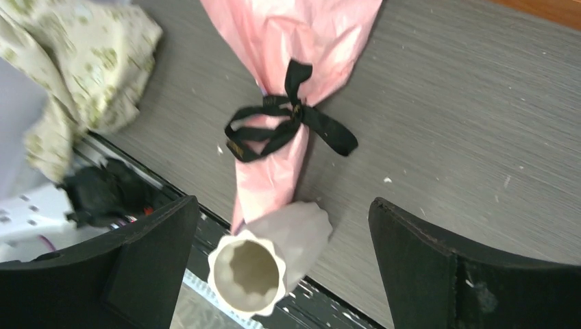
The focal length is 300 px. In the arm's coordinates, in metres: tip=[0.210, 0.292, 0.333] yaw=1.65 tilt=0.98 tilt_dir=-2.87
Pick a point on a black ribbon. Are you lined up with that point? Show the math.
Black ribbon: pixel (329, 129)
Spot straight below the gripper: (342, 195)
Gap right in the picture ≈ -0.009 m
Gap up in the picture ≈ 0.089 m
Picture right, in the arm's axes = (cos(yaw), sin(yaw)) = (cos(1.65), sin(1.65)) = (-0.079, 0.997)
Picture up, in the arm's axes = (-sin(yaw), cos(yaw)) = (-0.997, -0.079)
Move = gap right × picture right + gap up × picture up = -0.009 × (-0.079, 0.997) + 0.089 × (-0.997, -0.079) = (-0.088, -0.016) m
Target = tip + move = (0.210, 0.292) + (-0.088, -0.016) = (0.122, 0.276) m
Distance to move = √((-0.088)² + (-0.016)²) = 0.089 m
Lined up (within 0.02 m)? 0.089 ≥ 0.02, so no
